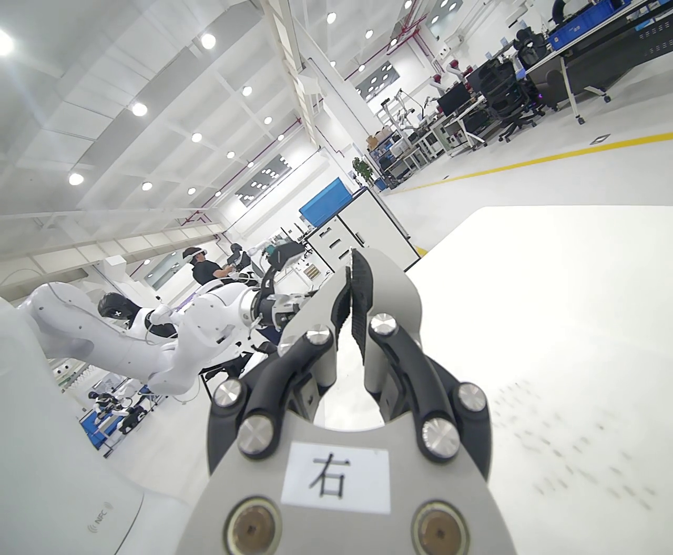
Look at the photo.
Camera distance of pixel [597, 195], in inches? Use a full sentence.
Looking through the camera, pixel [597, 195] is about 56.2 inches away.

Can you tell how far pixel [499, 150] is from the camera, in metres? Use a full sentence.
In camera coordinates, pixel [499, 150] has a depth of 3.514 metres.

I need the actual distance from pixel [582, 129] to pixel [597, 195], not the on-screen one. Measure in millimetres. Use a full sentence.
The distance from pixel [582, 129] to pixel [597, 195] is 1346 millimetres.

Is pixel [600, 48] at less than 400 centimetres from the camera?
Yes

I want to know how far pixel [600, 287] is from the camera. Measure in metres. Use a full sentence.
Pixel [600, 287] is at a depth of 0.280 metres.

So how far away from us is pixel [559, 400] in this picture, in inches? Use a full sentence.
From the viewpoint of this photo, pixel [559, 400] is 8.8 inches away.

